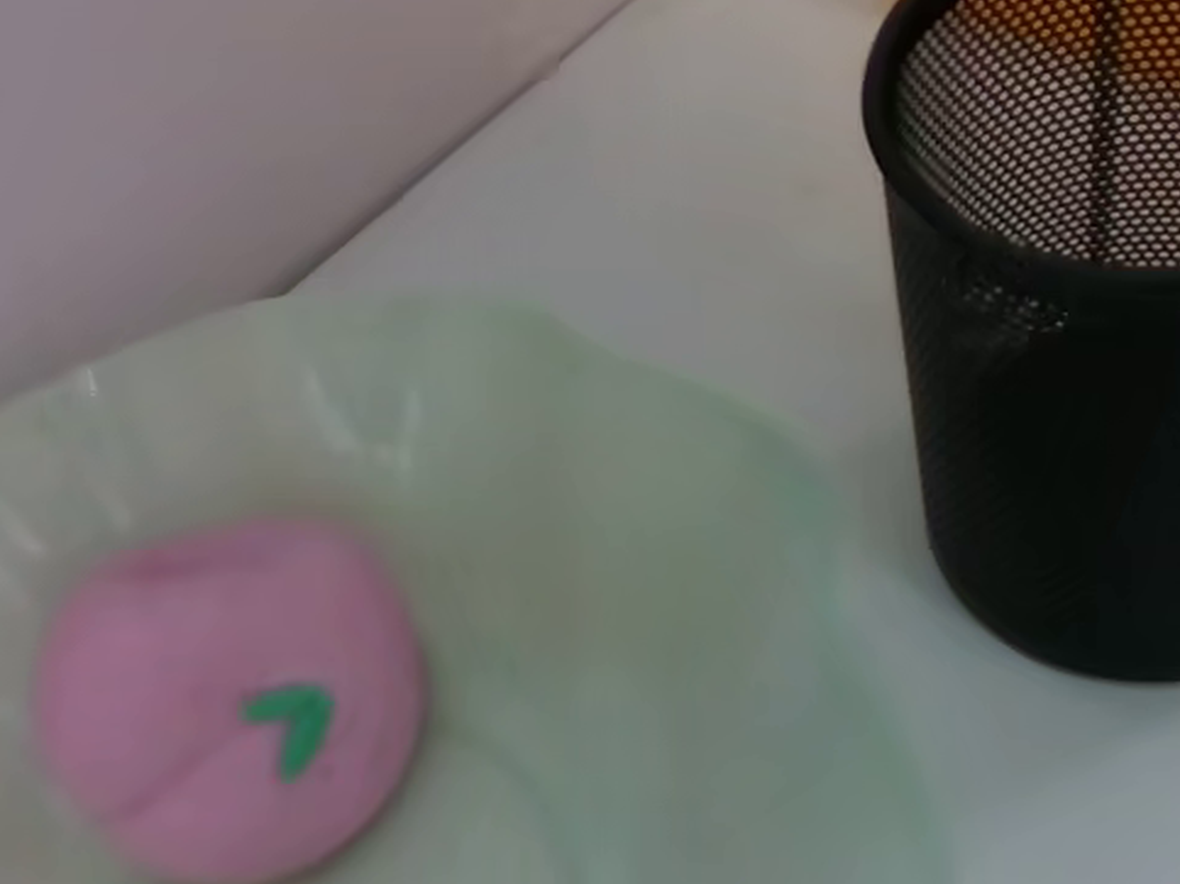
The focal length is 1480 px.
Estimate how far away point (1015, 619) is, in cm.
26.4
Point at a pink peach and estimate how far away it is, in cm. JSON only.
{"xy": [228, 702], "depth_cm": 24.6}
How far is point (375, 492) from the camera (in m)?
0.29
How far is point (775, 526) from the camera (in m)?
0.30
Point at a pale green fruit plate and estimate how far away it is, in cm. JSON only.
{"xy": [670, 655], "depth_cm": 28.3}
